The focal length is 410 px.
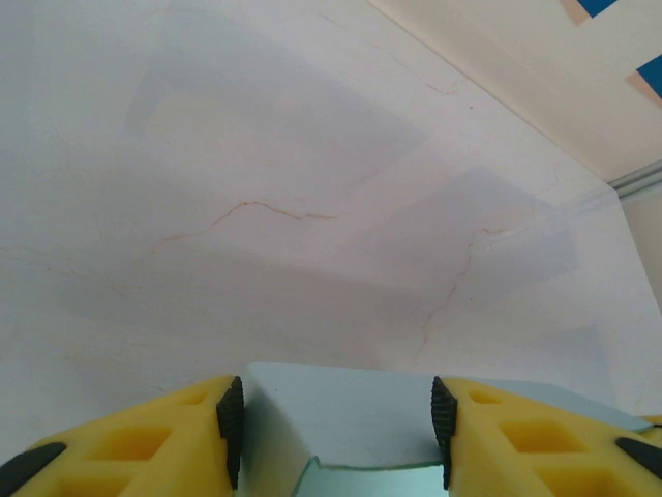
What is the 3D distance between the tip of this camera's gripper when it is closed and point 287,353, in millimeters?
133

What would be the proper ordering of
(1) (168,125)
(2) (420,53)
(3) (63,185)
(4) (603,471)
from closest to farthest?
1. (4) (603,471)
2. (3) (63,185)
3. (1) (168,125)
4. (2) (420,53)

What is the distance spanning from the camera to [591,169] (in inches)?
28.18

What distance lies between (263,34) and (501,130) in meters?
0.340

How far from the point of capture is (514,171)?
1.623 feet

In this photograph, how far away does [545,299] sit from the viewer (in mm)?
422

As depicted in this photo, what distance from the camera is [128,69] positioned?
0.228 metres

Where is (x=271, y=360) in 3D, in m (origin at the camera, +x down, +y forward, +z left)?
(0.060, 0.215, 0.032)

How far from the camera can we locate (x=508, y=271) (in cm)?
39.6

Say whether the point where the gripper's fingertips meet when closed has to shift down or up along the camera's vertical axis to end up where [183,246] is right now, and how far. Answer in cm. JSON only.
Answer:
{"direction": "up", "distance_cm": 3.5}

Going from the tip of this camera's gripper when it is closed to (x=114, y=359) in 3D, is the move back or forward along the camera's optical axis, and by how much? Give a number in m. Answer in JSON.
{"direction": "forward", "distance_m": 0.078}

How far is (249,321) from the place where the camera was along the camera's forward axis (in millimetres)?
216

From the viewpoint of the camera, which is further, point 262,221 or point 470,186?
point 470,186

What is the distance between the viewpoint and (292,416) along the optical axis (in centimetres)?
8.9

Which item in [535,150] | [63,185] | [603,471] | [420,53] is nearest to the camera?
[603,471]

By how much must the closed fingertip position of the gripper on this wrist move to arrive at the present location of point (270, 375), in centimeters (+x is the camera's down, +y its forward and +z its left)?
(-0.1, 1.4, 1.8)

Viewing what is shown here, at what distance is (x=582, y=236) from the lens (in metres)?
0.555

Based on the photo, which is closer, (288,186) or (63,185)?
(63,185)

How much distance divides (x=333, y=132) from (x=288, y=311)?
6.02 inches

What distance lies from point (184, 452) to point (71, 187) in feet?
0.554

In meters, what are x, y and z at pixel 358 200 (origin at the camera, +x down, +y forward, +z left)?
(-0.035, 0.303, -0.020)

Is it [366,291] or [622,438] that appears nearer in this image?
[622,438]

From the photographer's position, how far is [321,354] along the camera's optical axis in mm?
234

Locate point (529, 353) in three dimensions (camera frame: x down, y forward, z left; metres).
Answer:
(0.096, 0.366, -0.179)

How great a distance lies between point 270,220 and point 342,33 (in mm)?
228

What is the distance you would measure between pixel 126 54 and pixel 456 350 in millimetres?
294

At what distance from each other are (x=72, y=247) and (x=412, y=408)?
15.8 cm
